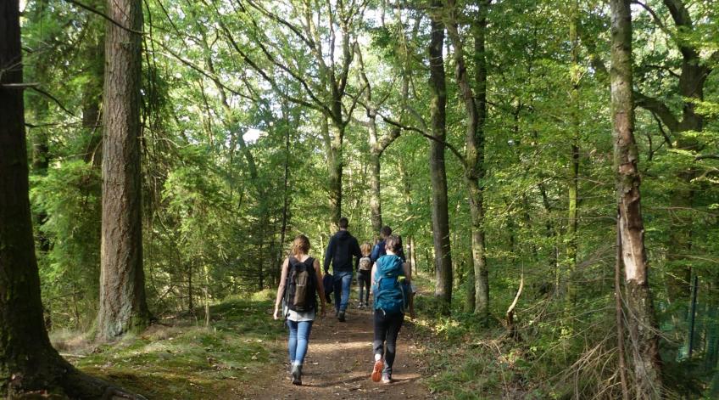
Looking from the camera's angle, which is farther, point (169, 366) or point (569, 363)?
point (169, 366)

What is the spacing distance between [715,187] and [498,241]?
515 centimetres

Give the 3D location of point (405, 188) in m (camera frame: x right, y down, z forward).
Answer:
(2.86, -0.68, 28.02)

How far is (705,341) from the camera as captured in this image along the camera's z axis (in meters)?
7.21

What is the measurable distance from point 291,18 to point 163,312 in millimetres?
10536

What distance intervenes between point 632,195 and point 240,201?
9.21 m

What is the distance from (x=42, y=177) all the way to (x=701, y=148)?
1326 cm

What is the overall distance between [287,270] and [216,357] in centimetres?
179

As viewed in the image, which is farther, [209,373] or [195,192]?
[195,192]

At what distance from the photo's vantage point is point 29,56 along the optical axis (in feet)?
14.0

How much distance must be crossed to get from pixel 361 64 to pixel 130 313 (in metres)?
11.6

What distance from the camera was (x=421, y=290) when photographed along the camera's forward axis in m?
23.9

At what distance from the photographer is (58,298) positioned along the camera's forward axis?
32.0 feet

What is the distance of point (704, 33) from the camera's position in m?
8.27

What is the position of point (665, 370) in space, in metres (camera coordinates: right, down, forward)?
(2.69, 1.50, 3.98)

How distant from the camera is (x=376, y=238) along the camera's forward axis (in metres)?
16.0

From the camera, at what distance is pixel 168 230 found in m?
9.03

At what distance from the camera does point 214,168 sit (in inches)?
368

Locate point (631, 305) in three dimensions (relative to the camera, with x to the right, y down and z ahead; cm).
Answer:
(227, 88, 377)

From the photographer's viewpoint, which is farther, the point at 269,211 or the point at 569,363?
the point at 269,211

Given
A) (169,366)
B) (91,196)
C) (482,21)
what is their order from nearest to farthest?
(169,366)
(91,196)
(482,21)

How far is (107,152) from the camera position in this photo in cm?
680

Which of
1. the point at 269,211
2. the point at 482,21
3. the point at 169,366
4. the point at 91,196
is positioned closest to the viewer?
the point at 169,366
